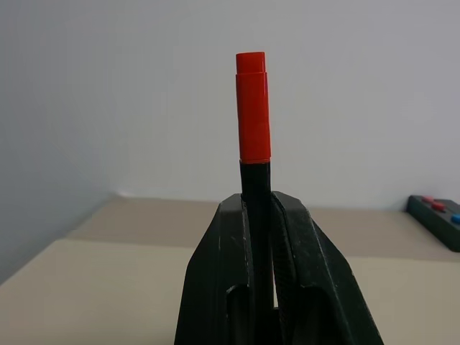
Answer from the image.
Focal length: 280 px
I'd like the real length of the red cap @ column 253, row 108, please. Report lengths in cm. Based on the photo, the length of the red cap @ column 253, row 108 is estimated at 3.6 centimeters.
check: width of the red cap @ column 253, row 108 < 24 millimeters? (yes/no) Yes
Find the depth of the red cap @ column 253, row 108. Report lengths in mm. In this image, the depth of the red cap @ column 253, row 108 is roughly 92 millimeters.
